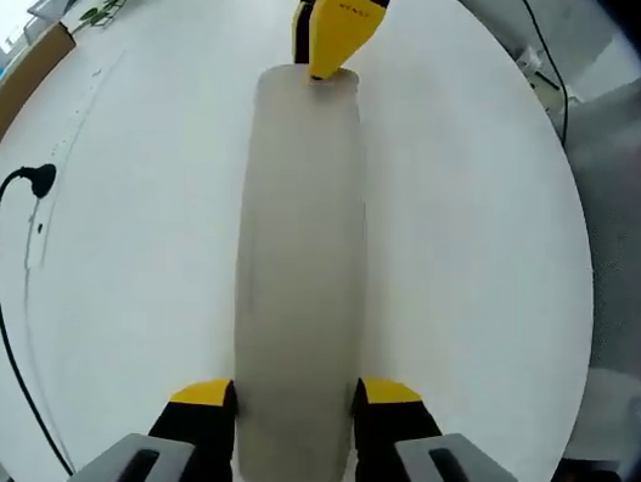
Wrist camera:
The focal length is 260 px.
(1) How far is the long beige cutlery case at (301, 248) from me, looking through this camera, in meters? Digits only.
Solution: 0.102
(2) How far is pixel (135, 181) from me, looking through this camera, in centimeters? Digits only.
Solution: 15.4
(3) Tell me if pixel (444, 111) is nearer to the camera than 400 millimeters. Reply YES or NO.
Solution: YES.
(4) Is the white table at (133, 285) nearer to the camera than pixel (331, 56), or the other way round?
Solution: pixel (331, 56)
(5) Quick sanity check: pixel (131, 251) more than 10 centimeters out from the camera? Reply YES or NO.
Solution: YES.
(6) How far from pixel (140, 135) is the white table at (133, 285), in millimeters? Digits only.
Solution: 125
